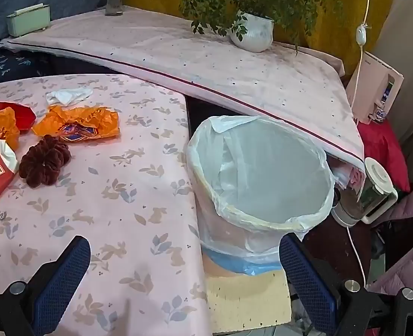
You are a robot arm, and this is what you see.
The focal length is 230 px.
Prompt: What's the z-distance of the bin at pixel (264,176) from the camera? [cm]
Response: 50.9 centimetres

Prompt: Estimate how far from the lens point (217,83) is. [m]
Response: 0.478 metres

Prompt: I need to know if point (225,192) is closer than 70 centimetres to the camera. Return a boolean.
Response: True

